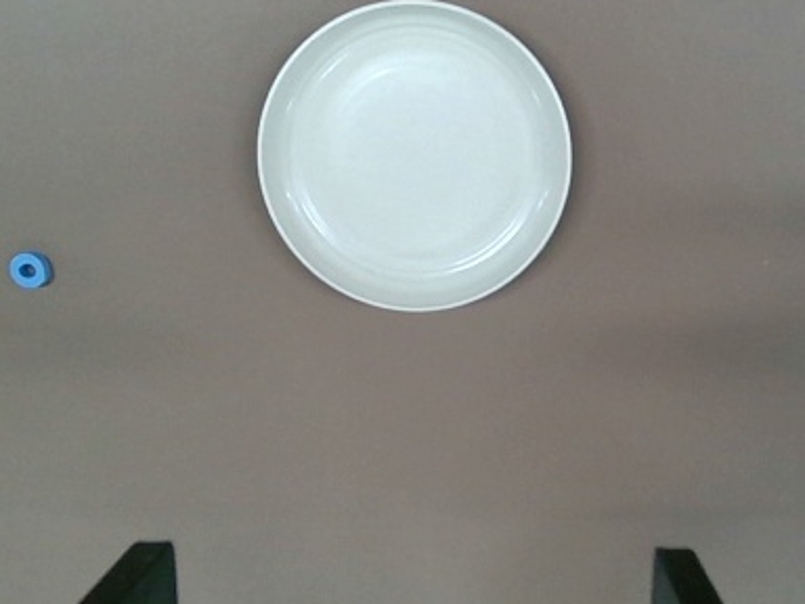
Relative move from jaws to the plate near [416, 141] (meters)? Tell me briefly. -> To get to the plate near [416, 141]: 0.024 m left, 0.100 m up and 0.382 m forward.
